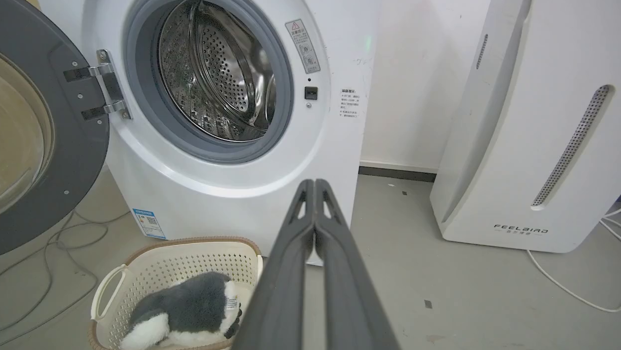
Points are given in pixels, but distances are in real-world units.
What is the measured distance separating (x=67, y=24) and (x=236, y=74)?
0.435m

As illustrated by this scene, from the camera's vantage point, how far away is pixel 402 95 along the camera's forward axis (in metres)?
0.853

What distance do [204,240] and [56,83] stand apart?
40.1 cm

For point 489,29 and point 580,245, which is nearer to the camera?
point 489,29

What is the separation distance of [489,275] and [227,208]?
0.715 meters

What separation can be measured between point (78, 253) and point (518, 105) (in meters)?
1.202

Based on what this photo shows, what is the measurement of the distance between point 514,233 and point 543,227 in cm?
6.9

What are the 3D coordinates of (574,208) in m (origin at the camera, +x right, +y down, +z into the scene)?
(0.663, 0.085, 0.586)

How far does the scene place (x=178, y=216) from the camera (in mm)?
637

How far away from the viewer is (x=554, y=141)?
508mm

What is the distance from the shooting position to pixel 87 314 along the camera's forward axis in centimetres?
55.7

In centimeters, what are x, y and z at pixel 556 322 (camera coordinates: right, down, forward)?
(57.0, 34.2, 53.6)

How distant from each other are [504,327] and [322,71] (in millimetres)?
679

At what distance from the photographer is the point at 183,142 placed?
1.746ft

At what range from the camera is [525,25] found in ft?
1.420

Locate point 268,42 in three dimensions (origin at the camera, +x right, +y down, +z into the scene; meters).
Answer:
(-0.066, -0.211, 0.385)

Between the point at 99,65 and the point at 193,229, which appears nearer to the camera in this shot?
the point at 99,65

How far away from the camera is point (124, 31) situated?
0.421m

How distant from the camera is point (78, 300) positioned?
58.3 cm

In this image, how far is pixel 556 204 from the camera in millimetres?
589

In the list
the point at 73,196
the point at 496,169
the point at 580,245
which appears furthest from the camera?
the point at 580,245

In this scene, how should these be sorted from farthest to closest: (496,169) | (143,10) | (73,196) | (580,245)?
(580,245) > (496,169) > (73,196) > (143,10)
